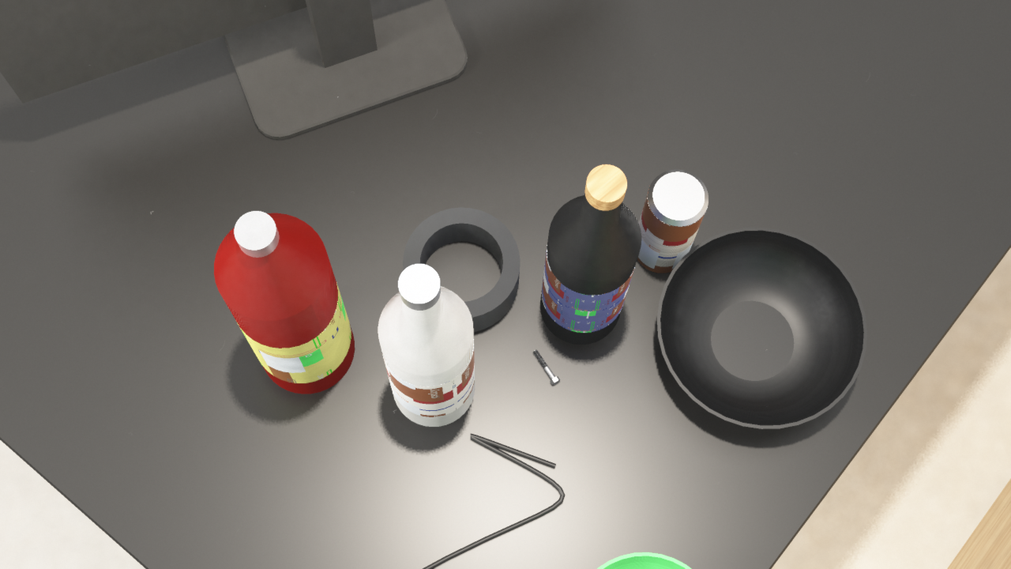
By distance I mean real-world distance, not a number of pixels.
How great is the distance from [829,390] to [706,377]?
0.111 metres

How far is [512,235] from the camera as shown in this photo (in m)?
1.282

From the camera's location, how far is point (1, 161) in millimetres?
1350

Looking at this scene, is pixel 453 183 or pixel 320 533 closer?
pixel 320 533

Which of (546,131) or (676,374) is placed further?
(546,131)

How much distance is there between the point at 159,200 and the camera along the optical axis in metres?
1.340

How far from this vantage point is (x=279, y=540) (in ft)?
4.068

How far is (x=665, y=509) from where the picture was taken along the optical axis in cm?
125.3

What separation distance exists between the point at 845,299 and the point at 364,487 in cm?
47.0

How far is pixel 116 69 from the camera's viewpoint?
50.57 inches

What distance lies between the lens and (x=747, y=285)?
1314mm

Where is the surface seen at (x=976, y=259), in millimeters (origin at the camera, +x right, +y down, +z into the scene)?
(450, -24, 1332)

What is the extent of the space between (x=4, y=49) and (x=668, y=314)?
626 mm

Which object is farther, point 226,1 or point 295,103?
point 295,103

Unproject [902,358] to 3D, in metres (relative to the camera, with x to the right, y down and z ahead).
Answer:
(0.370, 0.069, 1.300)

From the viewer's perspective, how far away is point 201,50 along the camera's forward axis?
54.76 inches

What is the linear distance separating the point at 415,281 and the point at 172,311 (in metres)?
0.393

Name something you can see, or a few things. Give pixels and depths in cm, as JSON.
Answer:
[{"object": "bottle", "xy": [590, 260], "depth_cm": 110.6}]
